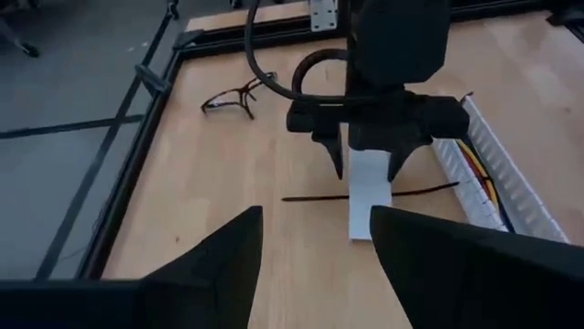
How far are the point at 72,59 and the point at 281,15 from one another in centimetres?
263.9

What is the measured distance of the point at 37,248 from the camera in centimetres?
140.1

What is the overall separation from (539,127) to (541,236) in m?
0.178

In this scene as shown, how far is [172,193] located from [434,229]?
0.402 metres

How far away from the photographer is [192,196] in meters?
0.408

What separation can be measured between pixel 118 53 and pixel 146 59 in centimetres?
34.2

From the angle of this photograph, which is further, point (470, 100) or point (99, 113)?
point (99, 113)

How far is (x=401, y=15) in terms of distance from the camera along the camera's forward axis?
188 mm

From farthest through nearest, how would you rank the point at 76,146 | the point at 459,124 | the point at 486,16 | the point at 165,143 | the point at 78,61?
1. the point at 78,61
2. the point at 76,146
3. the point at 486,16
4. the point at 165,143
5. the point at 459,124

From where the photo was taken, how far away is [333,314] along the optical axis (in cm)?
29.6

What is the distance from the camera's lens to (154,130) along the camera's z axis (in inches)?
19.64

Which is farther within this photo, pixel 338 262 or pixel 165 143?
pixel 165 143

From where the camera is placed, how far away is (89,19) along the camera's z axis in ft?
9.495

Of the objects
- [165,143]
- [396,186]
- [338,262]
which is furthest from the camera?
[165,143]

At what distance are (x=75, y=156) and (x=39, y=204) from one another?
12.72 inches

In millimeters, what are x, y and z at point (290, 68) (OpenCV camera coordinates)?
(-6, -183, 550)

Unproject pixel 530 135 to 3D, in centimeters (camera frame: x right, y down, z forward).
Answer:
(31.2, -4.1, 38.5)

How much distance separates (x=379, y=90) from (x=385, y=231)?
0.186 m

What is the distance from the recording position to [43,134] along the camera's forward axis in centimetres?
191.4

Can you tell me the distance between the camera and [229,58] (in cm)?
60.1

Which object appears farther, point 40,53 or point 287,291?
point 40,53

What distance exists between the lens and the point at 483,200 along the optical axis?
0.984 feet

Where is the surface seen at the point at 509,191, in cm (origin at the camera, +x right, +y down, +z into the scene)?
(24.2, 2.7, 32.8)
